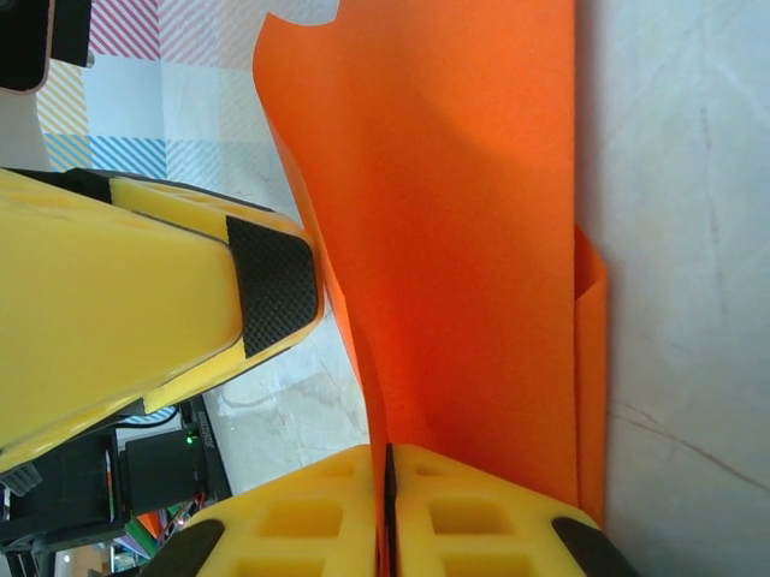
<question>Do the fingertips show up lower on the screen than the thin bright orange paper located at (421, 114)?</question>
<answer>yes</answer>
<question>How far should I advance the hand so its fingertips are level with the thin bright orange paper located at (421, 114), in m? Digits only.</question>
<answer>0.025</answer>
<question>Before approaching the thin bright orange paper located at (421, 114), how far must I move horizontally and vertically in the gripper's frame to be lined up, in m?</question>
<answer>0.006 right, 0.063 up</answer>
